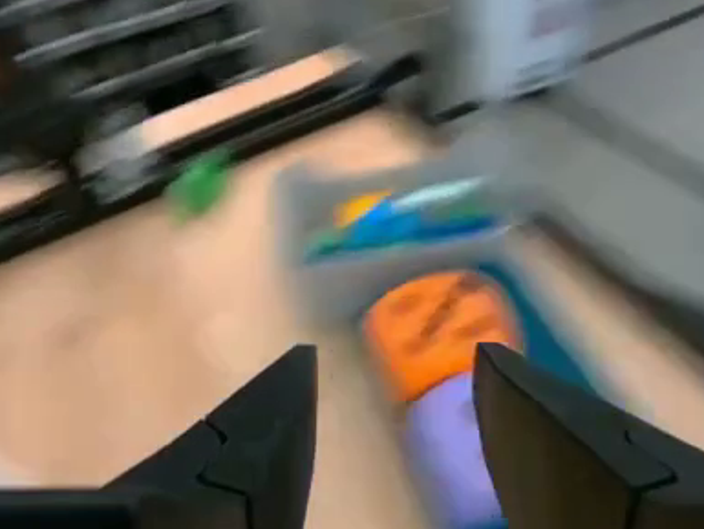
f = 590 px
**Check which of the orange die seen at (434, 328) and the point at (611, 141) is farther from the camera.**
The point at (611, 141)

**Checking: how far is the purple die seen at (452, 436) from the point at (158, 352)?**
Approx. 28.6 cm

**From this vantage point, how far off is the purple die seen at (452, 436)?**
Approx. 32.6 cm

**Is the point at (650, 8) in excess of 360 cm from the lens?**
No

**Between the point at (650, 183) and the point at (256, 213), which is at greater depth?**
The point at (650, 183)

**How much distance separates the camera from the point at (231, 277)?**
Approx. 55.9 cm

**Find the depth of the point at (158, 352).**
Approx. 50.4 cm

